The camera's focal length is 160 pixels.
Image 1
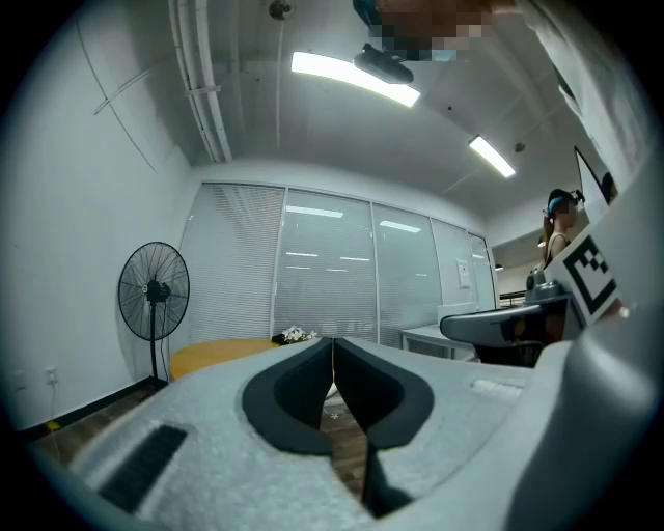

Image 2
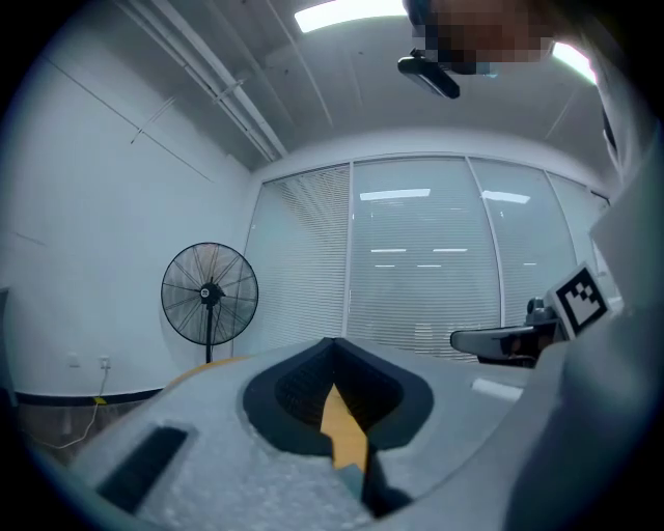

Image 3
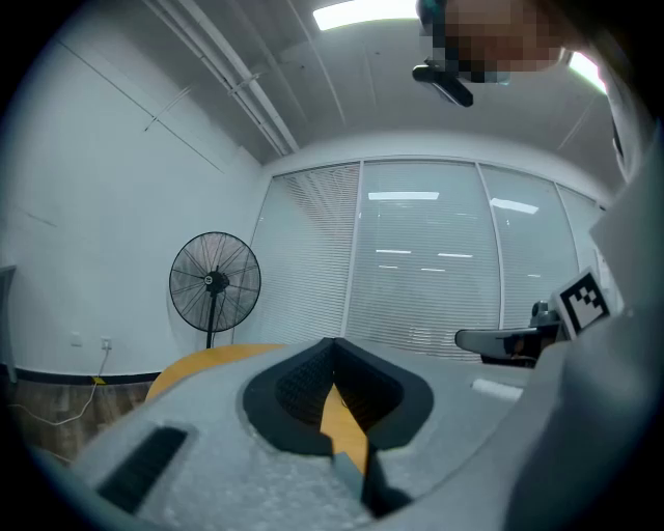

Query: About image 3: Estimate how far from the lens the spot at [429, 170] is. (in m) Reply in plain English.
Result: I'd say 1.17 m.
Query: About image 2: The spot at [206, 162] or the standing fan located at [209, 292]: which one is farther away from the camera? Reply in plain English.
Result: The spot at [206, 162] is deeper.
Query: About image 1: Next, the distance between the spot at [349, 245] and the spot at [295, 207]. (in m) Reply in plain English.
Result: Straight line: 0.77 m.
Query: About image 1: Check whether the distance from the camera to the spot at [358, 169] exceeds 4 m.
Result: No
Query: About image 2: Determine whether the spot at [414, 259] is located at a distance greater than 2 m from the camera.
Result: No
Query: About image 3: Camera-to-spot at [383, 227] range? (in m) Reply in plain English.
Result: The spot at [383, 227] sits about 1.17 m away.
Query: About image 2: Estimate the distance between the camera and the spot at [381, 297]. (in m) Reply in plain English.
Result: Approximately 1.02 m.
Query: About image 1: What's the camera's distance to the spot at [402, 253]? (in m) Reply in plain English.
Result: 1.95 m from the camera.
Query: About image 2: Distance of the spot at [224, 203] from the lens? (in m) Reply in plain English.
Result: It's 1.53 m away.
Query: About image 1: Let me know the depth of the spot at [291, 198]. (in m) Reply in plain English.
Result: I'd estimate 1.79 m.
